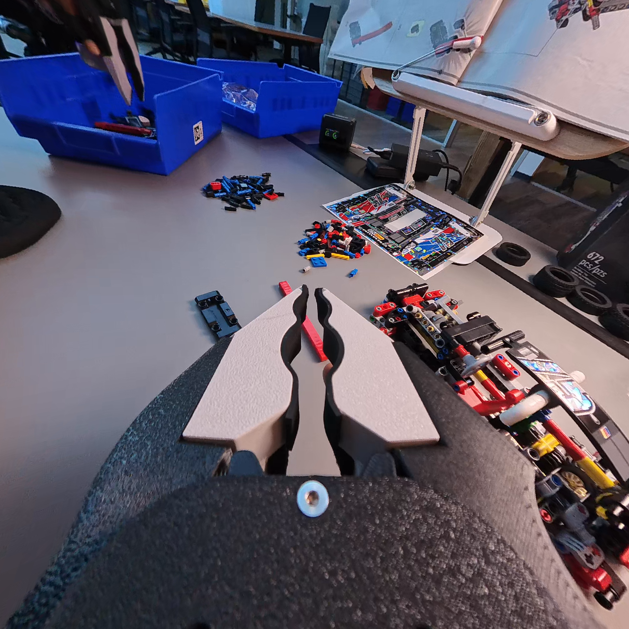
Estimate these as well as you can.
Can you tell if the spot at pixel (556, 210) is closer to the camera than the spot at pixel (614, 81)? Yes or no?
No.
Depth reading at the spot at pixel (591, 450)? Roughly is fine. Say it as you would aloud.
Twenty-one centimetres.
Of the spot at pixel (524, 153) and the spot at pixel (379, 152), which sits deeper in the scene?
The spot at pixel (524, 153).
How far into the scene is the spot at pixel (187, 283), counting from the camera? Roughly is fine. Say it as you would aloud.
Twenty-seven centimetres.
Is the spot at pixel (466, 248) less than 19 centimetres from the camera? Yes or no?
No.
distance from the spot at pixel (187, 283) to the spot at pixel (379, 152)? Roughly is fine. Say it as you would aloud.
Forty-eight centimetres.
